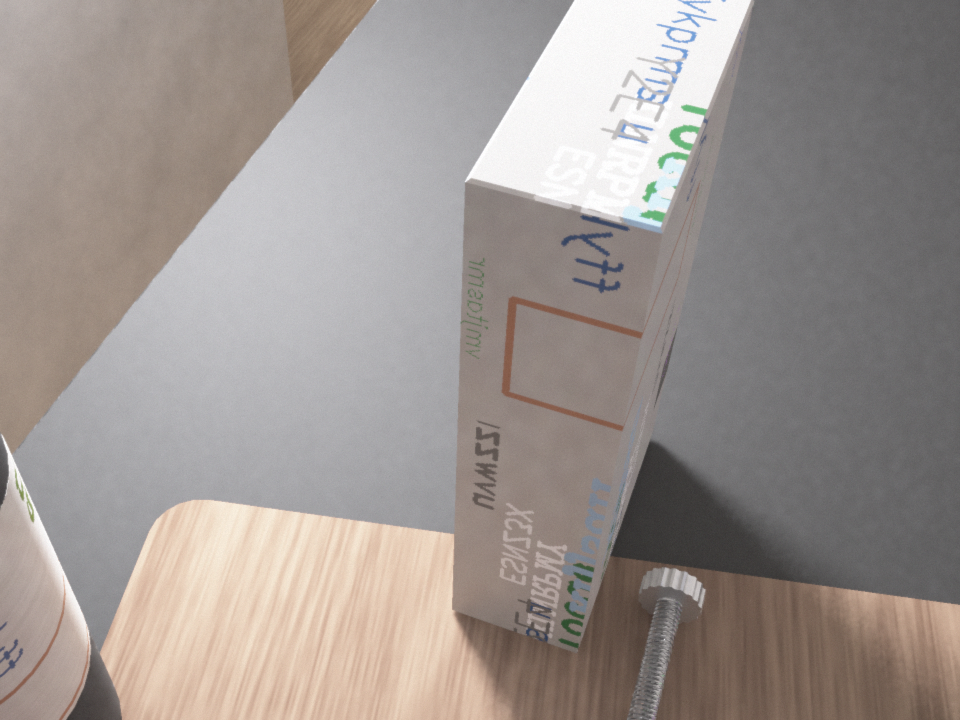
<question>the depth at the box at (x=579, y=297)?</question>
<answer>23.1 centimeters</answer>
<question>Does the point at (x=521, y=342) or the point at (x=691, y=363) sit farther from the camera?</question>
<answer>the point at (x=691, y=363)</answer>
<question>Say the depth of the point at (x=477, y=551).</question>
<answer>31.3 centimeters</answer>
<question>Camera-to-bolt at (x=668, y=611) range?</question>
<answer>33.0 centimeters</answer>
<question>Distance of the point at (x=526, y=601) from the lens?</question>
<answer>32.3 centimeters</answer>
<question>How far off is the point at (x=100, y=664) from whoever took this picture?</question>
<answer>29.8 centimeters</answer>
